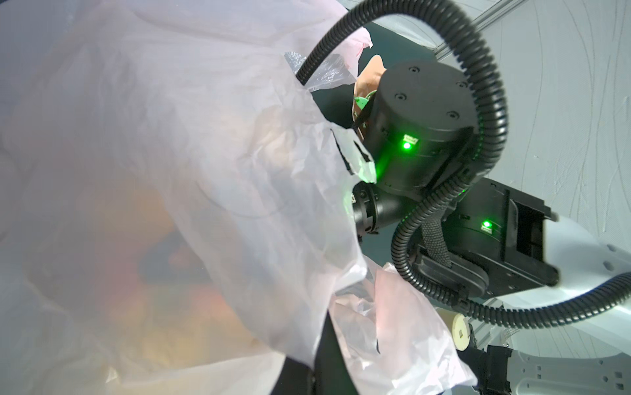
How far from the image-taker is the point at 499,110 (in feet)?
0.298

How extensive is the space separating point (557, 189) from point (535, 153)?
0.320ft

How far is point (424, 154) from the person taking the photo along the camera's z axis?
0.384 ft

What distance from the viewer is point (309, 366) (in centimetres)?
6.9

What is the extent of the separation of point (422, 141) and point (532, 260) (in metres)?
0.097

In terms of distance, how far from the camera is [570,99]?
1.698 feet

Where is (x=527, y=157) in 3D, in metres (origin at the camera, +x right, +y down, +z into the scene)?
(0.577, -0.090, 0.591)

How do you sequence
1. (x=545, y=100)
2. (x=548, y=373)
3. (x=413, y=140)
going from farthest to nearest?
1. (x=545, y=100)
2. (x=548, y=373)
3. (x=413, y=140)

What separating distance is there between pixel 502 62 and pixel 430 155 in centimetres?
75.3

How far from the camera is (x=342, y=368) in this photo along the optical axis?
6.6 centimetres

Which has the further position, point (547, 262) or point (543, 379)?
point (543, 379)

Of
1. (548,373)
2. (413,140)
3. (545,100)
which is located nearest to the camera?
(413,140)

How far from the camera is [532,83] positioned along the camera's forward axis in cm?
56.8

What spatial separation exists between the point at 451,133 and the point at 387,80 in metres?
0.044

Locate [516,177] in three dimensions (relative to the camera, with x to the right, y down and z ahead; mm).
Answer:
(569, -42, 614)

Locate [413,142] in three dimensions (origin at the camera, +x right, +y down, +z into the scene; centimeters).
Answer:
(5.2, -2.5, 11.5)

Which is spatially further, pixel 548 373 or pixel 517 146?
pixel 517 146

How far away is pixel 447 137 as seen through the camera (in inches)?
4.29

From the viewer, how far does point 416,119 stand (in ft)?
0.364

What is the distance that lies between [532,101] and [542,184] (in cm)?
20.2

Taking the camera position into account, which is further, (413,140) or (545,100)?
(545,100)

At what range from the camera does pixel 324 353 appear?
7.1 centimetres

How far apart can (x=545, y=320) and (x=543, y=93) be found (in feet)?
2.276
